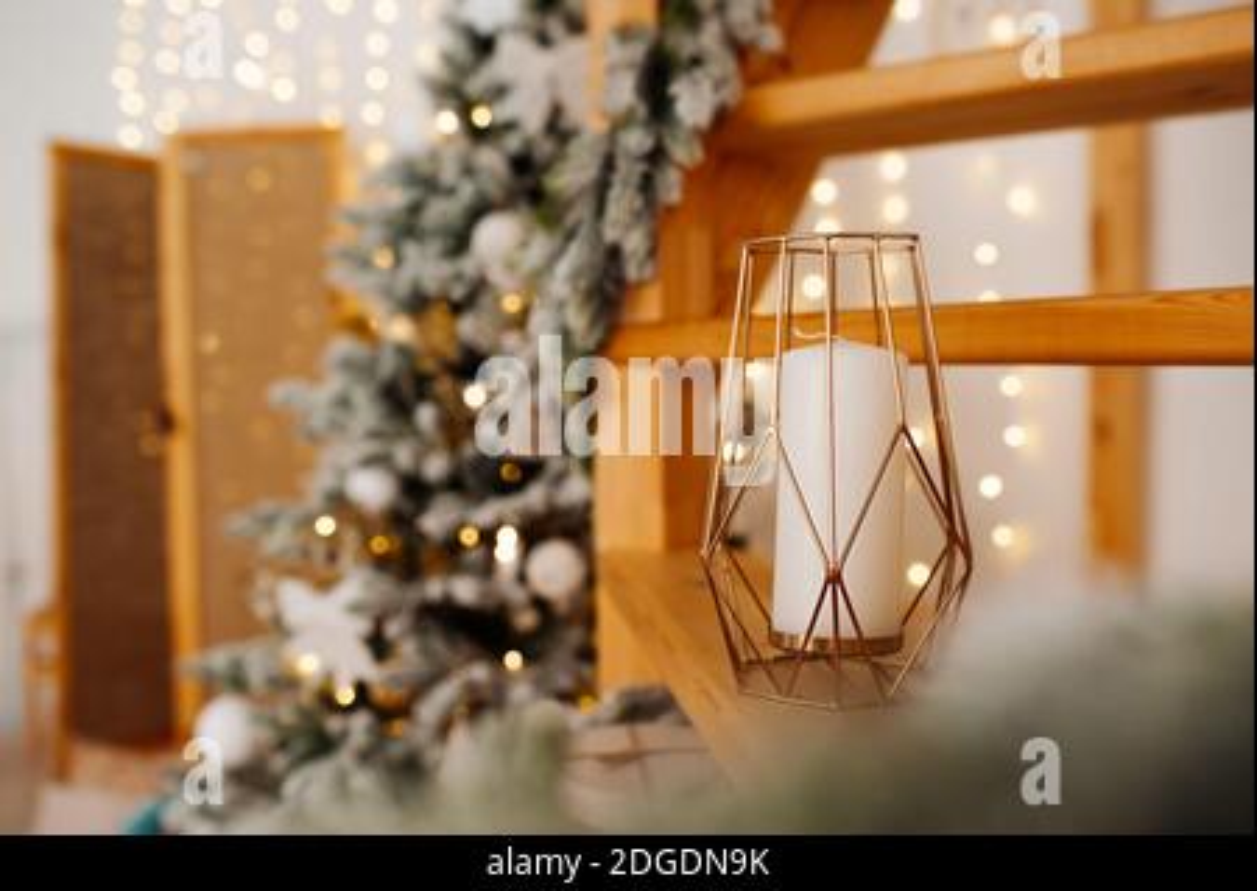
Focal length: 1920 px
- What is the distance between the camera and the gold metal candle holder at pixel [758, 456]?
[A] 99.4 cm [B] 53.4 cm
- A
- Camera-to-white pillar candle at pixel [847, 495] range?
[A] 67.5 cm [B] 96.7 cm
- B
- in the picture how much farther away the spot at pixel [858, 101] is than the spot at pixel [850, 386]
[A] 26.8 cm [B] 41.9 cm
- A
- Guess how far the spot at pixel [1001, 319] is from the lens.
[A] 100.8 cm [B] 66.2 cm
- A
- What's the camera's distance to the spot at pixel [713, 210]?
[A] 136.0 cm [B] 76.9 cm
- A
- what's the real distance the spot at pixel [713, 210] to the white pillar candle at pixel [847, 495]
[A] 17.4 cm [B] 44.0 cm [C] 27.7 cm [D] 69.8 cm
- B
